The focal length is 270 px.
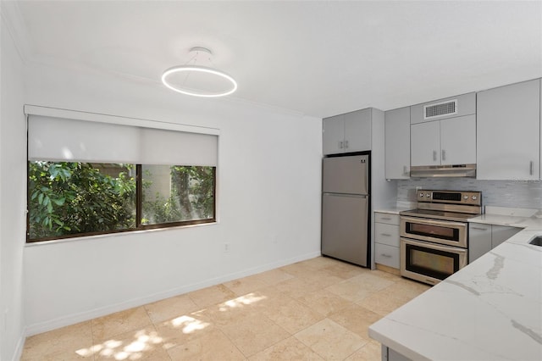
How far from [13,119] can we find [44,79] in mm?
623

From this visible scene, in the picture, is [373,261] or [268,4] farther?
[373,261]

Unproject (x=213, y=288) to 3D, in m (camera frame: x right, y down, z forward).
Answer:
(-0.68, 1.29, 3.25)

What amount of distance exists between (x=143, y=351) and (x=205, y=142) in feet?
7.06

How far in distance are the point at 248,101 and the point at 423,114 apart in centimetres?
230

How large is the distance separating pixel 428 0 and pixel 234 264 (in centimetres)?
323

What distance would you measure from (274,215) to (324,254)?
1.21 m

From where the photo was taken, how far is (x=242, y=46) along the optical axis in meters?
2.09

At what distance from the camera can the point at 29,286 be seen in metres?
2.29

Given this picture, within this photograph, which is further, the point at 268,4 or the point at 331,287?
the point at 331,287

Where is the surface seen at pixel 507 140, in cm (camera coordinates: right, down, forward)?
(255, -43, 292)

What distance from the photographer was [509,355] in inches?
26.8

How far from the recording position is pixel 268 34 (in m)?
1.93

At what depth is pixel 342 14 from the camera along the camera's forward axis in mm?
1704

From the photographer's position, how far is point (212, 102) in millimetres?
3309

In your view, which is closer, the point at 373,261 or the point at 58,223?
the point at 58,223

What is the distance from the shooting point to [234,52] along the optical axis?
2180 millimetres

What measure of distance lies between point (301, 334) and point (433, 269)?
75.9 inches

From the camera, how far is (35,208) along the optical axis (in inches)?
94.6

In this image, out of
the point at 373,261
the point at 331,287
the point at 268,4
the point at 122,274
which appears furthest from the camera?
the point at 373,261

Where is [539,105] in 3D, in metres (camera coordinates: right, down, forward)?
(2.70, -0.75, 2.72)

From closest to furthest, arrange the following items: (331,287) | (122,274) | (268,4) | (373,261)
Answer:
(268,4) < (122,274) < (331,287) < (373,261)

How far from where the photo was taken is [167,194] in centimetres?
313
